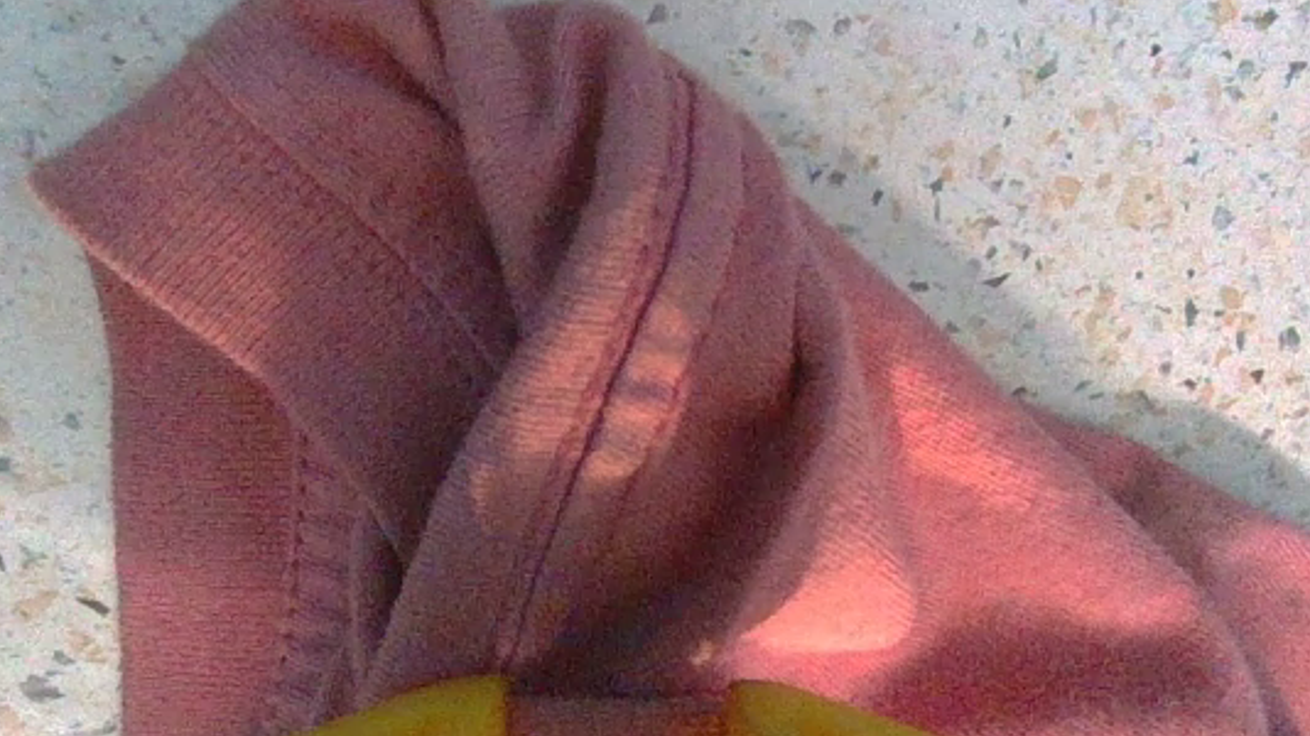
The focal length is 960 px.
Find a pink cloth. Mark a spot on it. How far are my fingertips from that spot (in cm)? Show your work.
Where the fingertips would meet: pixel (616, 732), depth ≈ 9.3 cm
Pink cloth: pixel (705, 506), depth ≈ 9.0 cm
Ahead = object depth − fingertip depth = 9.0 − 9.3 = -0.3 cm
Right of the fingertips ≈ 0.8 cm
Down from the fingertips ≈ -2.2 cm
Total distance = √(ahead² + right² + down²) = √((-0.3)² + 0.8² + (-2.2)²) = 2.4 cm
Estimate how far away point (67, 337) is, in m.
0.101
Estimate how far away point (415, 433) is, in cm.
9.2
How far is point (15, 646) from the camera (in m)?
0.105
